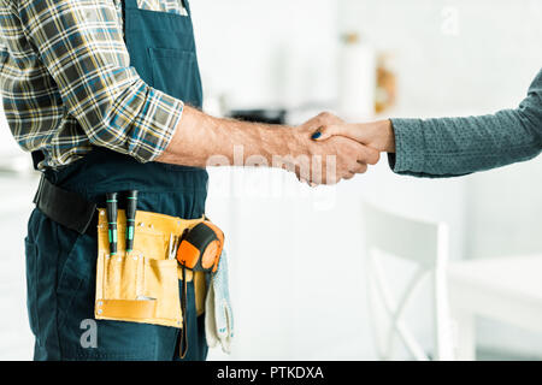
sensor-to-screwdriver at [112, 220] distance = 1.8 m.
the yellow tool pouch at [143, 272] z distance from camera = 1.8 m.
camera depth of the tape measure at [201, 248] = 1.9 m.
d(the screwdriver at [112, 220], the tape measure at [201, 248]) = 0.2 m.
